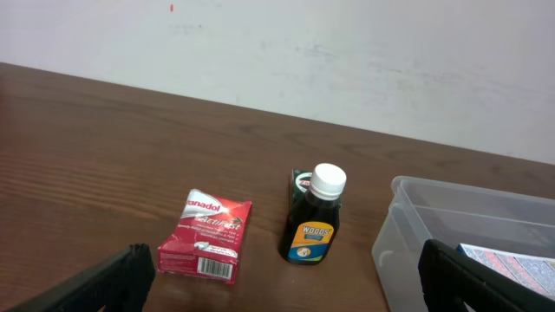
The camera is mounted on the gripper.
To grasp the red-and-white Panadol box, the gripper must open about 6.1 centimetres.
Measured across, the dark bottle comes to 4.7 centimetres.
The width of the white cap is 2.9 centimetres.
